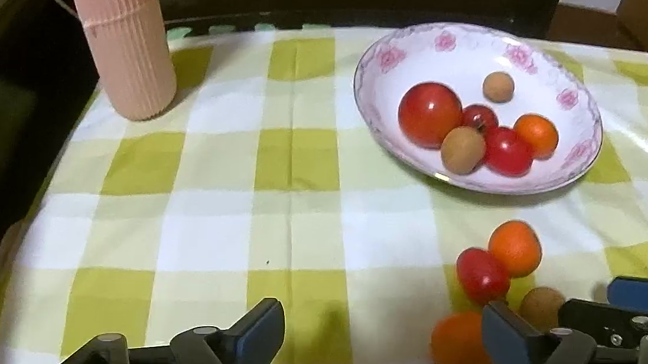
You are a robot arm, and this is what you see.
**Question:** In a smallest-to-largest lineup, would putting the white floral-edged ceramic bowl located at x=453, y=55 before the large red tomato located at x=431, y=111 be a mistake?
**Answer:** Yes

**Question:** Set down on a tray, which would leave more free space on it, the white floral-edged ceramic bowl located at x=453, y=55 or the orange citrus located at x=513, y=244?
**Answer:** The orange citrus

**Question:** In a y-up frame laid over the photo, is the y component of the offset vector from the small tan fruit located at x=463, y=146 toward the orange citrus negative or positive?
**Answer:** Negative

